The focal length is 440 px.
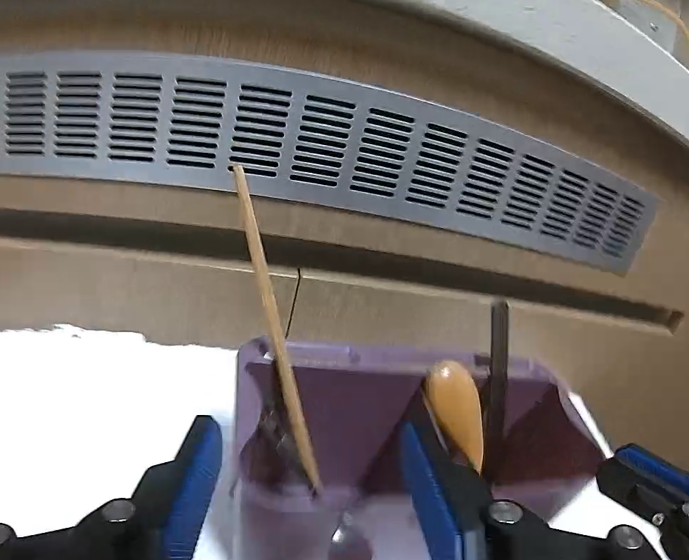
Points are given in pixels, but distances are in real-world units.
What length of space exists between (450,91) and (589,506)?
0.332m

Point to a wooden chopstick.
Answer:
(269, 313)

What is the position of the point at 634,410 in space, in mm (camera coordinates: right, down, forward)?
(395, 166, 479)

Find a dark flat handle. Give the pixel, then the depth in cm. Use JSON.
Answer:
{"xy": [499, 370], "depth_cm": 22.6}

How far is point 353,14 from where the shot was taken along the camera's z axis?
0.217 m

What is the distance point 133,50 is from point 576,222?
331 millimetres

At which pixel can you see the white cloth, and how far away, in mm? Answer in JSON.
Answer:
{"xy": [37, 470], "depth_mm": 202}

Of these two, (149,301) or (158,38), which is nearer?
(158,38)

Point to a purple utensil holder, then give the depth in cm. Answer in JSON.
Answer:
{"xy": [301, 527], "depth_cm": 15.1}

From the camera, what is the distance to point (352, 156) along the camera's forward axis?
10.29 inches

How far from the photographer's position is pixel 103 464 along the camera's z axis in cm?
22.4

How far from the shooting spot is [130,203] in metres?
0.250

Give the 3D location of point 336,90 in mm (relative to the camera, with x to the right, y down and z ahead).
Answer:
(-3, -110, 238)

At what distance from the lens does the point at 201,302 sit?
0.301 meters

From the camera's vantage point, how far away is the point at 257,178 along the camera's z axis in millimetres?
258

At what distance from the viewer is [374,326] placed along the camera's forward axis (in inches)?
13.25

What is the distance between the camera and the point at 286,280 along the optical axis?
0.303 metres

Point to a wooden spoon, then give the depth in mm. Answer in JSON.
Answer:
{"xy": [458, 406], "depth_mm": 218}

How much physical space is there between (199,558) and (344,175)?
0.792 feet

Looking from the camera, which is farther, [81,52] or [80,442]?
[80,442]

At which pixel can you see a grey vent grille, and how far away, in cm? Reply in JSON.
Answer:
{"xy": [280, 141], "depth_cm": 24.8}

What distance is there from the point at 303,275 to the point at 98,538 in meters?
0.250

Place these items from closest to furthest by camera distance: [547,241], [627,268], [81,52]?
[81,52]
[547,241]
[627,268]
